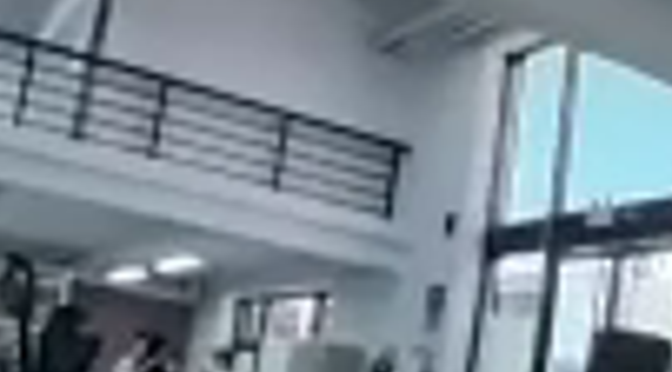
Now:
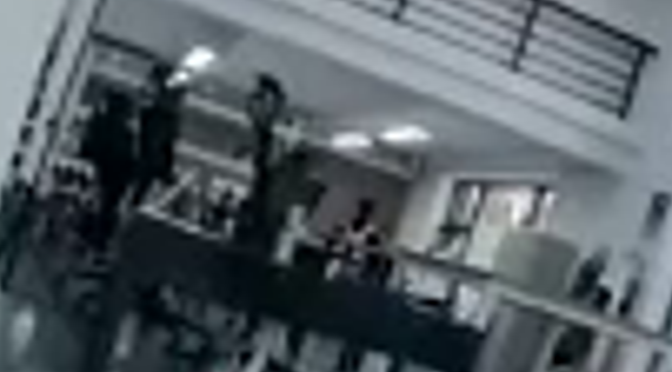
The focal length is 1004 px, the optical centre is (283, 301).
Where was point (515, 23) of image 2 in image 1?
[269, 141]
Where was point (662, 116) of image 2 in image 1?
[425, 211]
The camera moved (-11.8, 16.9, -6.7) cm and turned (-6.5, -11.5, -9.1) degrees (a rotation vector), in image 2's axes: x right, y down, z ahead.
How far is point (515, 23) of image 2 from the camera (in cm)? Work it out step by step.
Same point in image 1: (269, 141)
Lens distortion: too large to triangulate
Estimated depth ≈ 561.8 cm
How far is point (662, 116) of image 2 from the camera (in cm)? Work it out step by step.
Same point in image 1: (425, 211)
Lens distortion: too large to triangulate
Estimated depth ≈ 565.2 cm
